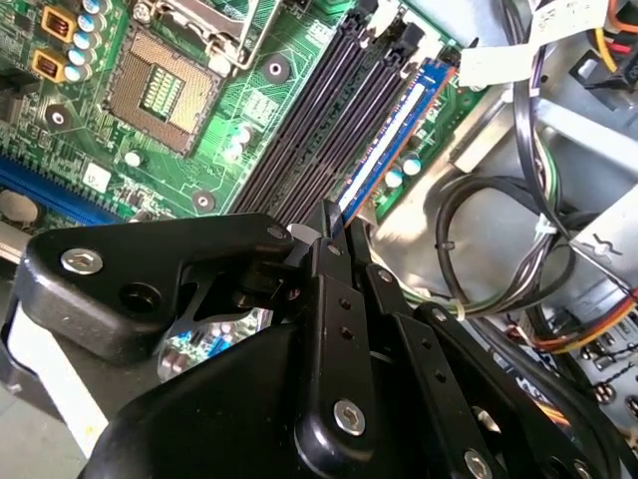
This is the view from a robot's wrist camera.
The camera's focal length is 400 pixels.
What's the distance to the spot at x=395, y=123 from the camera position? 6 inches.
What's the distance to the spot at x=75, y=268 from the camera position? 3 inches.
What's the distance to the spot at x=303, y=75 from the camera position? 7 inches.
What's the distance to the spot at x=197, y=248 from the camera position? 3 inches.
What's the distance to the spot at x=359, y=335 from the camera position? 3 inches.
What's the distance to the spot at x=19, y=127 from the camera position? 7 inches.
